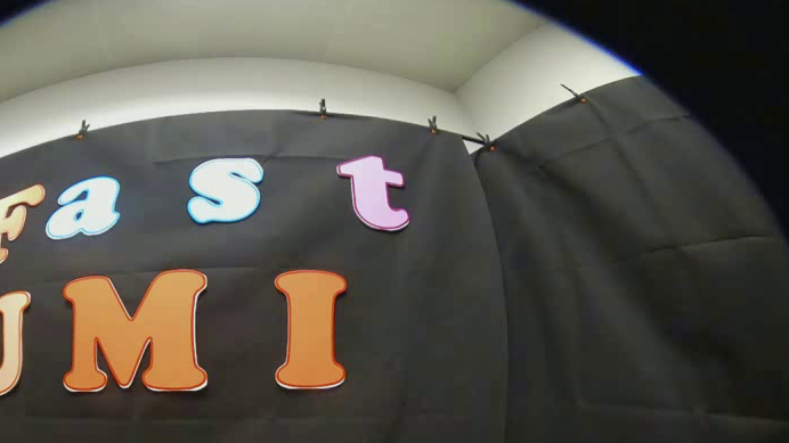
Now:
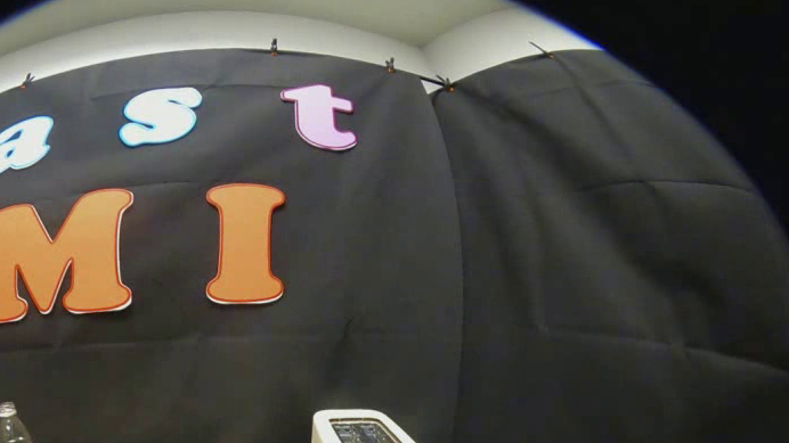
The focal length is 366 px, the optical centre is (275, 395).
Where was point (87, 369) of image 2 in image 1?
[164, 440]
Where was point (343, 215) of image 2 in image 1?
[399, 299]
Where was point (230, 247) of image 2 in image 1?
[297, 335]
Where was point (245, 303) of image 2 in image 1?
[311, 388]
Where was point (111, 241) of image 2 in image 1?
[187, 324]
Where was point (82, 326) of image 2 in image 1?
[159, 401]
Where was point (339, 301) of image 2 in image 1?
[396, 382]
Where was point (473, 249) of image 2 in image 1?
[517, 326]
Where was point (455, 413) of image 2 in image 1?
out of view
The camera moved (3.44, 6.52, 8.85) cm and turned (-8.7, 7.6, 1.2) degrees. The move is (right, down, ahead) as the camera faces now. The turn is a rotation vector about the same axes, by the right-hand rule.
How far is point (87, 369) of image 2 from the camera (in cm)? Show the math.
In image 1: (164, 440)
Lens distortion: too large to triangulate
Estimated depth ≈ 71.0 cm
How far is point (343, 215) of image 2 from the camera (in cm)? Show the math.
In image 1: (399, 299)
Lens distortion: too large to triangulate
Estimated depth ≈ 73.1 cm
